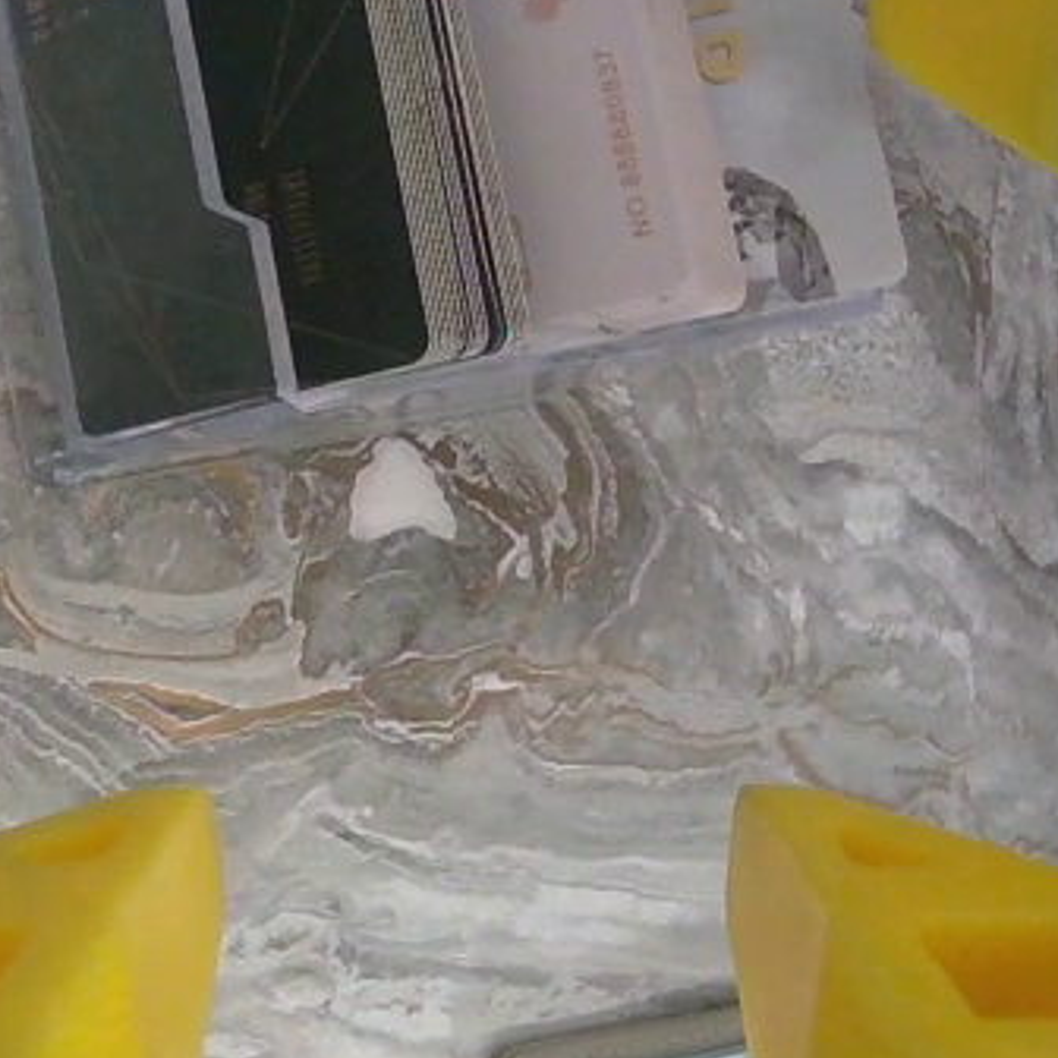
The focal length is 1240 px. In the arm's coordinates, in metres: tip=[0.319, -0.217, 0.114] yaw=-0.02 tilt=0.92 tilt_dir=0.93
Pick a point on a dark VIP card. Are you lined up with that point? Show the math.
Dark VIP card: pixel (159, 284)
Spot straight below the gripper: (38, 790)
Gap right in the picture ≈ 0.002 m
Gap up in the picture ≈ 0.065 m
Picture right, in the arm's axes = (cos(yaw), sin(yaw)) = (cos(-0.02), sin(-0.02)) = (1.000, -0.020)
Picture up, in the arm's axes = (-sin(yaw), cos(yaw)) = (0.020, 1.000)
Move = gap right · picture right + gap up · picture up = 0.002 · (1.000, -0.020) + 0.065 · (0.020, 1.000) = (0.003, 0.065) m
New position = tip + move = (0.319, -0.217) + (0.003, 0.065) = (0.322, -0.152) m
Length of the move = √(0.003² + 0.065²) = 0.065 m
Lined up (within 0.02 m)? 0.065 ≥ 0.02, so no
